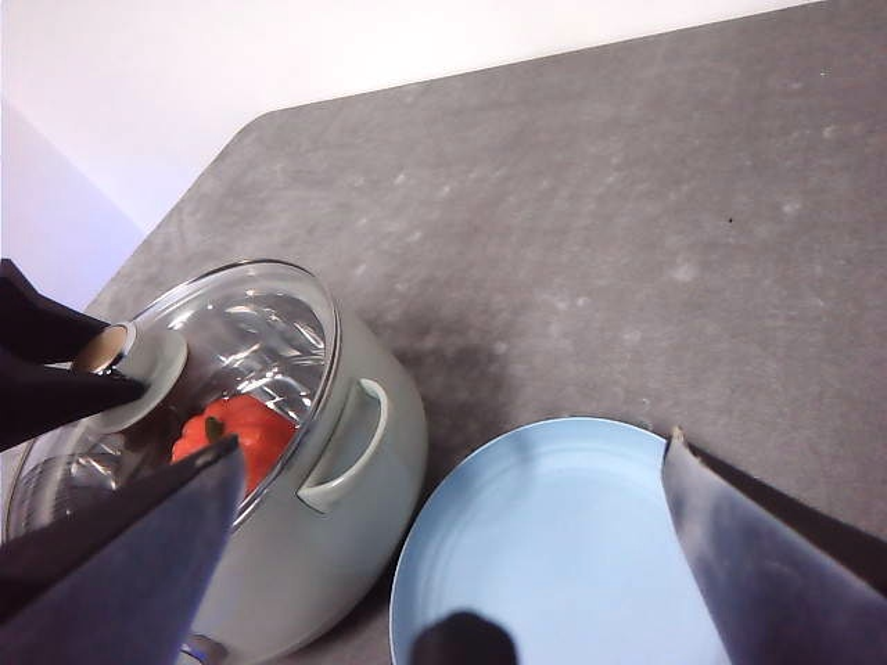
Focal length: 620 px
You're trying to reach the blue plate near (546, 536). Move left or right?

right

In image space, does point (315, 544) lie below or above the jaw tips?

below

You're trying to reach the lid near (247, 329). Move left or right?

left

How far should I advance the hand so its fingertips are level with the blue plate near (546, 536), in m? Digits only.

0.189

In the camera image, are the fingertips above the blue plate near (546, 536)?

yes

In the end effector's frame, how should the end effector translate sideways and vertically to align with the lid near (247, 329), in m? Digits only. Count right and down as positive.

-0.155, 0.097

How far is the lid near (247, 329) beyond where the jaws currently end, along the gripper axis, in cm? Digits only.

32.5

